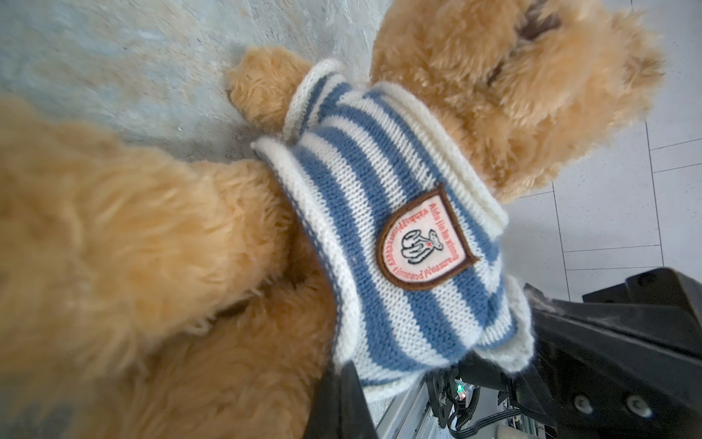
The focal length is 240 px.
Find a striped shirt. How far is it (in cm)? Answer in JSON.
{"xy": [369, 160], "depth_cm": 9.4}
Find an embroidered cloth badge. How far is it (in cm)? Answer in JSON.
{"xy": [422, 252], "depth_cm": 9.1}
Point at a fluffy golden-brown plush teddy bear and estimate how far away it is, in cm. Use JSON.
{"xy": [128, 220], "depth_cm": 5.7}
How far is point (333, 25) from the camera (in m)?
0.24
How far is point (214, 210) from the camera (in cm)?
7.7
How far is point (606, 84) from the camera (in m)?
0.10
